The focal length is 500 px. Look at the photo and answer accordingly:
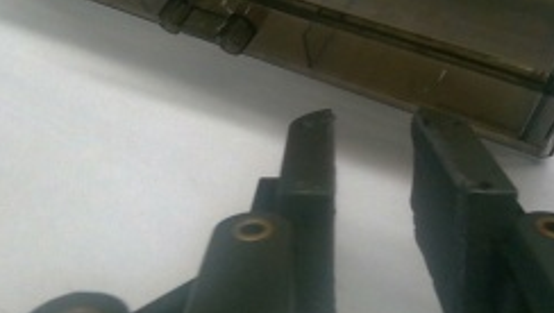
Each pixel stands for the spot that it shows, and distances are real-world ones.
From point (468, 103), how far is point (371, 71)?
31 millimetres

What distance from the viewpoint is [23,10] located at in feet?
0.713

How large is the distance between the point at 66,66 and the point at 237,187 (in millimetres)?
90

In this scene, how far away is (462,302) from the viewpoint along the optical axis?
0.076 m

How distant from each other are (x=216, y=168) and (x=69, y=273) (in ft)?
0.176

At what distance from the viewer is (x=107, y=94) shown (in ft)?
0.617

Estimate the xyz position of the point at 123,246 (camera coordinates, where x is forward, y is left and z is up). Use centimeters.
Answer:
(16.0, 4.7, -2.7)

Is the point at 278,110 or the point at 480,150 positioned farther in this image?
the point at 278,110

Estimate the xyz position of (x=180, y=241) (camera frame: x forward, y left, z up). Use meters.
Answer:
(0.157, 0.029, -0.026)

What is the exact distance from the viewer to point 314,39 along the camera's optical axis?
0.499 feet

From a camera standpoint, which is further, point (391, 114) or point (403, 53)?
point (391, 114)

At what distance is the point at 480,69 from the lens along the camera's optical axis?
0.124 metres

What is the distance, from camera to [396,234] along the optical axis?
14.3cm

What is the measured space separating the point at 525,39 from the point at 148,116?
126mm

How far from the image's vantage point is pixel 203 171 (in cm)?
16.6

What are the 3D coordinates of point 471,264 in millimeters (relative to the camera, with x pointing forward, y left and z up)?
(73, -30, -16)

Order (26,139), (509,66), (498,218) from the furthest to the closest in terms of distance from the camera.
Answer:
(26,139) > (509,66) > (498,218)

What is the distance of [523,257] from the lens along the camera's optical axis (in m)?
0.064

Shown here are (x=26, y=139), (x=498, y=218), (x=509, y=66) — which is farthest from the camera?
(x=26, y=139)

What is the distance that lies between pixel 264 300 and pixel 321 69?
0.388 ft

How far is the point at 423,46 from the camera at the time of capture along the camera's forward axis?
0.423ft

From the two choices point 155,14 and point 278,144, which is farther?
point 155,14
